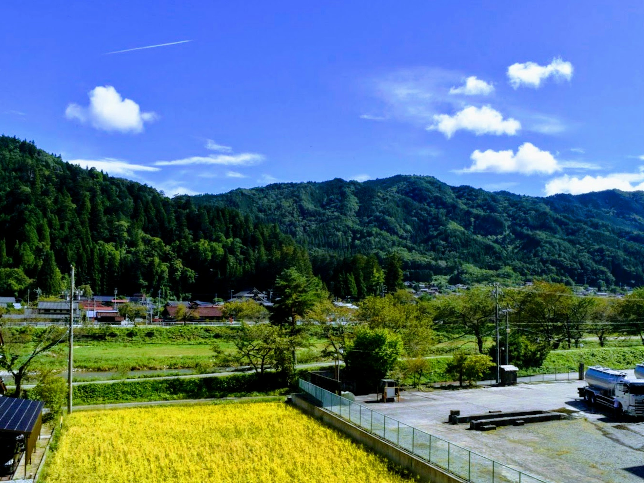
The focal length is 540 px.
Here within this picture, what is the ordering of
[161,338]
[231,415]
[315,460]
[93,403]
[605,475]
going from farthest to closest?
[161,338] → [93,403] → [231,415] → [315,460] → [605,475]

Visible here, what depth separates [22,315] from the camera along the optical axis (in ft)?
235

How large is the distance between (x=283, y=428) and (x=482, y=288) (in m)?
32.6

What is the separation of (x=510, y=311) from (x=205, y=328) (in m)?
40.8

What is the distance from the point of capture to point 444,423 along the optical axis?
22960mm

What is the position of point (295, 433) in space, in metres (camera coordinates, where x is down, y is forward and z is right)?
(8.15, 23.00, -1.13)

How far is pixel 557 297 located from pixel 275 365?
28.7 m

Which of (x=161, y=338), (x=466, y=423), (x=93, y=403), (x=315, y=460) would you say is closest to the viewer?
(x=315, y=460)

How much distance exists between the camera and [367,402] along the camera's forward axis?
1133 inches

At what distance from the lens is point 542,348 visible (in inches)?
1594

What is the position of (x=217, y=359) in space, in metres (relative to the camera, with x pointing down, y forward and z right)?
(9.34, 42.63, -8.26)

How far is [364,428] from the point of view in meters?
21.8

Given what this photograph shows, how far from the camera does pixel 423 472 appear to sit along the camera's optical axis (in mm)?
16744

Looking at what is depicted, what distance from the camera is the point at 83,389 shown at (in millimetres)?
32328

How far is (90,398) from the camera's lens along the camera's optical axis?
32202mm

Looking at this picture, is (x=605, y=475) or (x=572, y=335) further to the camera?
(x=572, y=335)

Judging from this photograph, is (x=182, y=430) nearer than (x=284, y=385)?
Yes

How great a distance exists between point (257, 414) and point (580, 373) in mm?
22840

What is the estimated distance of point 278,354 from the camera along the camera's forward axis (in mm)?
34939

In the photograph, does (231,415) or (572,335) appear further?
(572,335)

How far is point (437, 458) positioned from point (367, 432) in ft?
16.7

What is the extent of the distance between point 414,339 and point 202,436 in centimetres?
1760

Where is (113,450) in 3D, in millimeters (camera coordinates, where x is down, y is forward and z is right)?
(7881, 20383, -7853)
